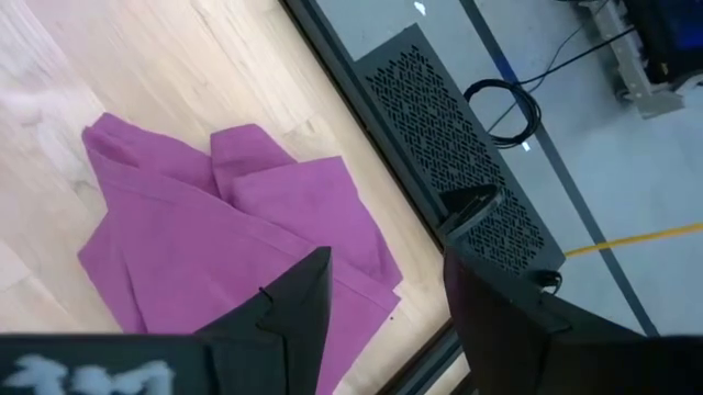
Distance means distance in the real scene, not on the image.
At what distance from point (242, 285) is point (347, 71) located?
189 mm

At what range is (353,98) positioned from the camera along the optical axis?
0.989 ft

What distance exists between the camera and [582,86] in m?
1.65

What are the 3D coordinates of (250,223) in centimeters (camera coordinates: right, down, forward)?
(-6.8, 1.5, 23.8)

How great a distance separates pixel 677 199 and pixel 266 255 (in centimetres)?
234.9

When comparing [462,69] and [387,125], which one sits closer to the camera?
[387,125]

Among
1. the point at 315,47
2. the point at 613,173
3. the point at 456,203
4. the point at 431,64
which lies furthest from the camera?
the point at 613,173

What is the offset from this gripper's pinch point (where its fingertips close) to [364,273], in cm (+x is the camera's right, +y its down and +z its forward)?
(-0.3, 3.6, 15.5)

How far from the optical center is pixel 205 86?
0.884 ft

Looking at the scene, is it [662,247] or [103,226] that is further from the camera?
[662,247]

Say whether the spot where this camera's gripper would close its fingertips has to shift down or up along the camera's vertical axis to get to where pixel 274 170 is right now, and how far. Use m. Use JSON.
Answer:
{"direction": "up", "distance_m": 0.039}

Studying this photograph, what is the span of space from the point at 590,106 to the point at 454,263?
6.413 ft

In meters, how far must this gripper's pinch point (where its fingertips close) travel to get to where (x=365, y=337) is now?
0.16

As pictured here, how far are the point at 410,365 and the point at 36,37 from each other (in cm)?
37.0

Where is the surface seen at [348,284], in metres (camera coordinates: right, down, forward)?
(-0.003, 0.060, 0.253)

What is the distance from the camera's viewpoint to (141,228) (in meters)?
0.21

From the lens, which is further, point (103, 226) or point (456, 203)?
point (456, 203)

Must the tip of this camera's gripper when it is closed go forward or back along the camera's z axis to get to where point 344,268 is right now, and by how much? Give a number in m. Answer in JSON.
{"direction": "forward", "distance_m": 0.144}

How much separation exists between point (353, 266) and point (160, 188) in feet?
0.45

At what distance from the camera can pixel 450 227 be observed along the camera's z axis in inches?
12.08

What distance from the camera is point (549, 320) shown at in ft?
0.20

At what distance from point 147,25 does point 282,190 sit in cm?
15.8

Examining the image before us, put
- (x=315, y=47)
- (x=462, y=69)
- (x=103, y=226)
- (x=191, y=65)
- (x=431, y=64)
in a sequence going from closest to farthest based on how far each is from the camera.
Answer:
(x=103, y=226)
(x=191, y=65)
(x=315, y=47)
(x=431, y=64)
(x=462, y=69)

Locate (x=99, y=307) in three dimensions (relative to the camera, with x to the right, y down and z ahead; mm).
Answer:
(-169, 72, 235)

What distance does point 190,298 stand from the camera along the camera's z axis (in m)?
0.23

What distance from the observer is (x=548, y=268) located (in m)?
0.73

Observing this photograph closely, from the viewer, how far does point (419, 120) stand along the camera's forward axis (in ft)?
2.15
